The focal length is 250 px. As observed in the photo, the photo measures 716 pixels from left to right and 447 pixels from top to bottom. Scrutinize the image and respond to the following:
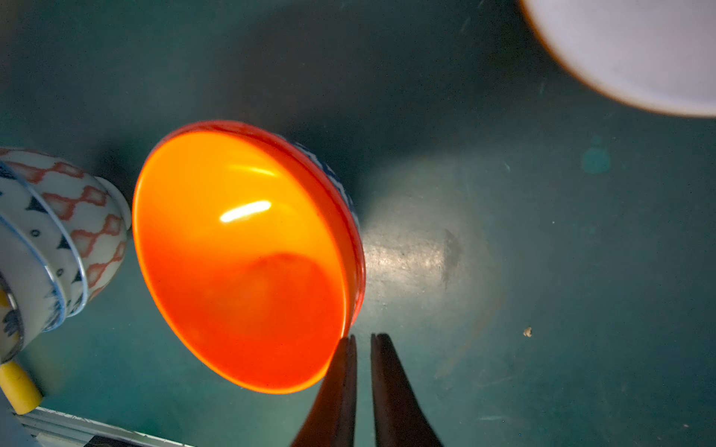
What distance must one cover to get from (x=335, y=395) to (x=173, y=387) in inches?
13.36

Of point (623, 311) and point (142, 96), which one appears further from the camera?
point (142, 96)

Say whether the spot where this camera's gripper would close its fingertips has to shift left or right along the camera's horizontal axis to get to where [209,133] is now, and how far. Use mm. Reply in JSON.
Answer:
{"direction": "left", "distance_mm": 61}

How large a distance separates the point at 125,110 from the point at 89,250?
9.1cm

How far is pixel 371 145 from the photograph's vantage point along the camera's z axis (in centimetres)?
14.5

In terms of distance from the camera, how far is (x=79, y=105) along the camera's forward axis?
0.18 meters

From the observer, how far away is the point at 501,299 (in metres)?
0.16

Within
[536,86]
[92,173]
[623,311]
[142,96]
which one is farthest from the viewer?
[92,173]

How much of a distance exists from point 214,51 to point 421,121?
0.13 meters

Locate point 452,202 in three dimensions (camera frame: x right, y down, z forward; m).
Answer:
(0.056, -0.007, 0.146)

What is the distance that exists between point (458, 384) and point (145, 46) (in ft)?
1.00

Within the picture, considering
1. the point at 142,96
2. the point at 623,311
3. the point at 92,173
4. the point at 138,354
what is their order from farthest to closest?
the point at 138,354 > the point at 92,173 > the point at 142,96 > the point at 623,311

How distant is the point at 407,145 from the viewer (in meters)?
0.14

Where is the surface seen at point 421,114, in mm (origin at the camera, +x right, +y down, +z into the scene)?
(34, -49, 133)

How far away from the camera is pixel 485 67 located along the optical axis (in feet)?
0.39

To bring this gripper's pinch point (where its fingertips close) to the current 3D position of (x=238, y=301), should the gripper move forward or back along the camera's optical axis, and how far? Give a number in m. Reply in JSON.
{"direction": "forward", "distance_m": 0.041}

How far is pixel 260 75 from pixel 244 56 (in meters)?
0.01

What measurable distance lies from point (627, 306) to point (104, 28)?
0.35m

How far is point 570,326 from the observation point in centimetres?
15.6

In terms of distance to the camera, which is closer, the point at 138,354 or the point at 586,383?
the point at 586,383

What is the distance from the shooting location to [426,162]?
5.57 inches

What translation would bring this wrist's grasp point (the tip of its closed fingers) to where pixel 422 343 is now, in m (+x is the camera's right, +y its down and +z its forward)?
(0.044, 0.038, 0.092)

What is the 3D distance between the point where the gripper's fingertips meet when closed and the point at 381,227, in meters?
0.08

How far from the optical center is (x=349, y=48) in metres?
0.13

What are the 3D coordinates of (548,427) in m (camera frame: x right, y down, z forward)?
(0.143, 0.149, 0.187)

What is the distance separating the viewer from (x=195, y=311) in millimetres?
129

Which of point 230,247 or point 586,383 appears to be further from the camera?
point 586,383
